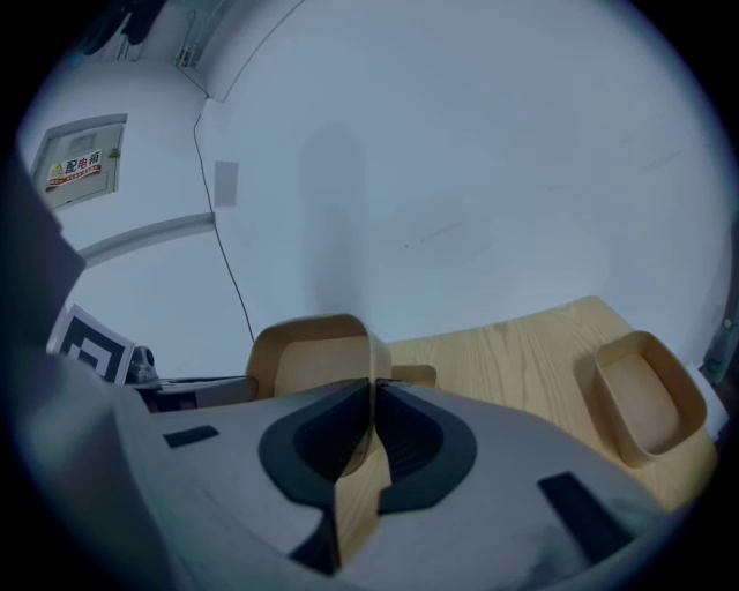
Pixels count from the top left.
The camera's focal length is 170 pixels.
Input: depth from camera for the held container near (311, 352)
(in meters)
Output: Approx. 0.175 meters
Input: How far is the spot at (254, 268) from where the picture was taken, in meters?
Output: Approx. 0.703 meters
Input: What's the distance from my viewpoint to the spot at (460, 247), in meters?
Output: Approx. 0.337 meters
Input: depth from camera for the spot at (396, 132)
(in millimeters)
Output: Approx. 297 millimeters
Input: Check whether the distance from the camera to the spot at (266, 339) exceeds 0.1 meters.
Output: Yes
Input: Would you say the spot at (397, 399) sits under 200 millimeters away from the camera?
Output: Yes
